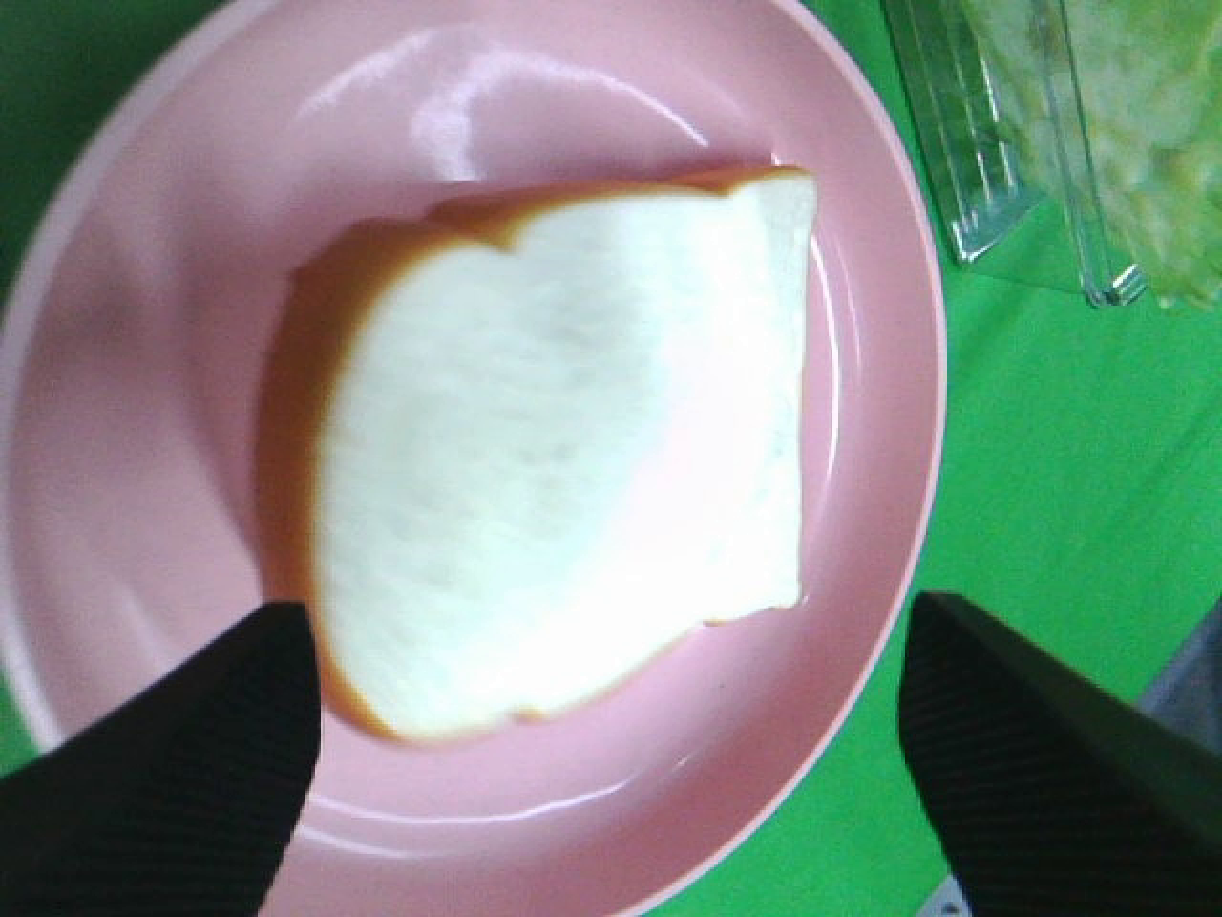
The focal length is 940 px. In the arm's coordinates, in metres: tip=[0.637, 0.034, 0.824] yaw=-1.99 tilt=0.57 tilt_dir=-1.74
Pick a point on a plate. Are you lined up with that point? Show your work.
Plate: pixel (298, 119)
Spot straight below the gripper: (423, 524)
Gap right in the picture ≈ -0.015 m
Gap up in the picture ≈ 0.070 m
Picture right, in the arm's axes = (cos(yaw), sin(yaw)) = (cos(-1.99), sin(-1.99)) = (-0.407, -0.913)
Picture up, in the arm's axes = (-sin(yaw), cos(yaw)) = (0.913, -0.407)
Move = gap right × picture right + gap up × picture up = -0.015 × (-0.407, -0.913) + 0.070 × (0.913, -0.407) = (0.070, -0.015) m
Target = tip + move = (0.637, 0.034) + (0.070, -0.015) = (0.707, 0.019) m
Distance to move = √(0.070² + (-0.015)²) = 0.072 m
Lined up (within 0.02 m)? 0.072 ≥ 0.02, so no
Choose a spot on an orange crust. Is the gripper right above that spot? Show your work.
Orange crust: pixel (337, 287)
Spot straight below the gripper: (423, 524)
Gap right in the picture ≈ -0.010 m
Gap up in the picture ≈ 0.043 m
Picture right, in the arm's axes = (cos(yaw), sin(yaw)) = (cos(-1.99), sin(-1.99)) = (-0.407, -0.913)
Picture up, in the arm's axes = (-sin(yaw), cos(yaw)) = (0.913, -0.407)
Move = gap right × picture right + gap up × picture up = -0.010 × (-0.407, -0.913) + 0.043 × (0.913, -0.407) = (0.043, -0.008) m
Target = tip + move = (0.637, 0.034) + (0.043, -0.008) = (0.680, 0.026) m
Distance to move = √(0.043² + (-0.008)²) = 0.044 m
Lined up (within 0.02 m)? 0.044 ≥ 0.02, so no
